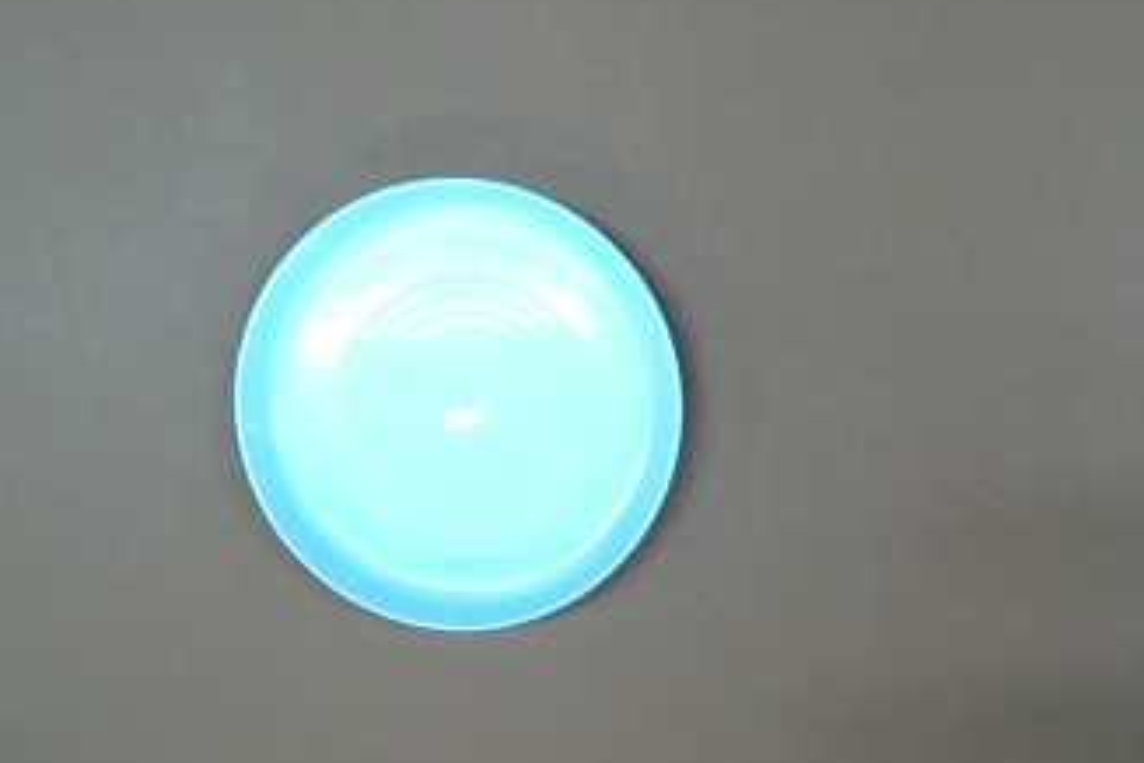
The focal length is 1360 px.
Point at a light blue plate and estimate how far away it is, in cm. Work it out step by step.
Location: (456, 372)
Edge pixels: (458, 180), (458, 628)
Apparent size = 628 − 180 = 448 px
Actual size ≈ 18.5 cm
Depth = focal length × actual size / apparent size = 1360 × 18.5 / 448 = 56.2 cm
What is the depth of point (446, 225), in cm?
56.0
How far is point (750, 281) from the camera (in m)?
0.569
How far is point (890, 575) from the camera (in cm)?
58.4
